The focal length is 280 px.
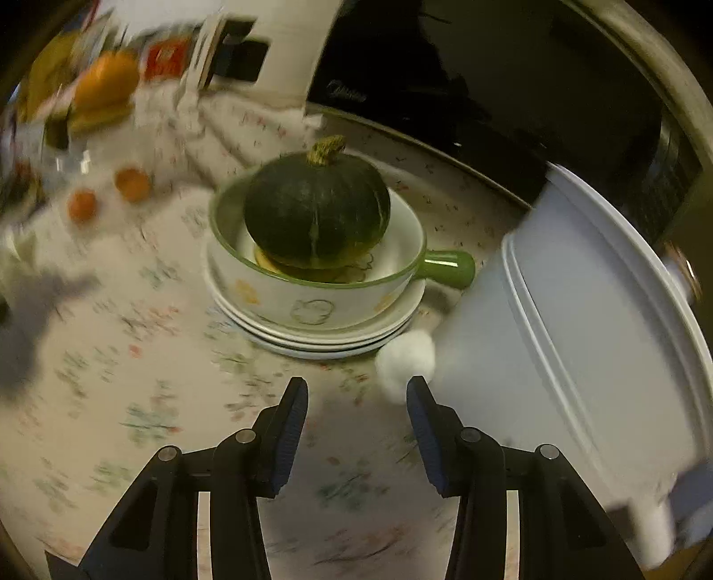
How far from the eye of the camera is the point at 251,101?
0.871 ft

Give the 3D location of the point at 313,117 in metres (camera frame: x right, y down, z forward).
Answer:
(-0.050, -0.220, 0.247)

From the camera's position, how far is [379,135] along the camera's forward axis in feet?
0.800

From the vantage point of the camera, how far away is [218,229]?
0.145 metres

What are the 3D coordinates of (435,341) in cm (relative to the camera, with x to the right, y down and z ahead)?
(5.2, 1.9, 18.0)

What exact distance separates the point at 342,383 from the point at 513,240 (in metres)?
0.148

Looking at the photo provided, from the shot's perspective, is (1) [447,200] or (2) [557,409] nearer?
(2) [557,409]

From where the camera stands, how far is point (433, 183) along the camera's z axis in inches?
10.41

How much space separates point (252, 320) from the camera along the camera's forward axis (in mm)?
141

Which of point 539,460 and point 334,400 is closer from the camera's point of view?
point 539,460

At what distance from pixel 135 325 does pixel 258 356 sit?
0.335ft

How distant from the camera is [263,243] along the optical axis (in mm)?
142

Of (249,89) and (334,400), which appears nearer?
(334,400)

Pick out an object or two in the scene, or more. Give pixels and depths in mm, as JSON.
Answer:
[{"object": "small white wad", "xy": [406, 357], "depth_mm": 169}, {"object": "dark green squash", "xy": [317, 214], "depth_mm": 135}, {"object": "handled bowl", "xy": [312, 295], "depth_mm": 128}, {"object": "stacked plates", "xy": [312, 339], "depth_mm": 148}, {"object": "white pot", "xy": [557, 335], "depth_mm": 89}]

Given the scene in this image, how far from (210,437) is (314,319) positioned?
97mm

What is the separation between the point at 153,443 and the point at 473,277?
0.249m

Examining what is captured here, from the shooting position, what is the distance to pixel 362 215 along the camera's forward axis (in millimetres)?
146

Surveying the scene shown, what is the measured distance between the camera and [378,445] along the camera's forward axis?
168 millimetres
